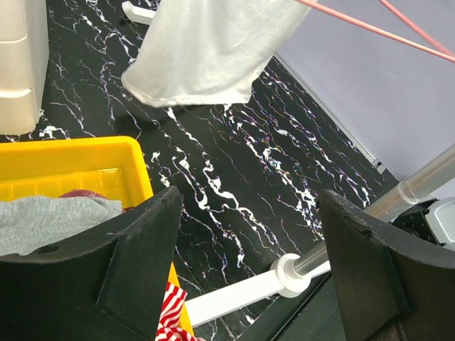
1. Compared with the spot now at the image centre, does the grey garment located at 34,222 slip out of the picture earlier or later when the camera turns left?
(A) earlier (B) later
B
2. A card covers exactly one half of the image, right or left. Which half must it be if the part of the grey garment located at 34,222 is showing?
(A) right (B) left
A
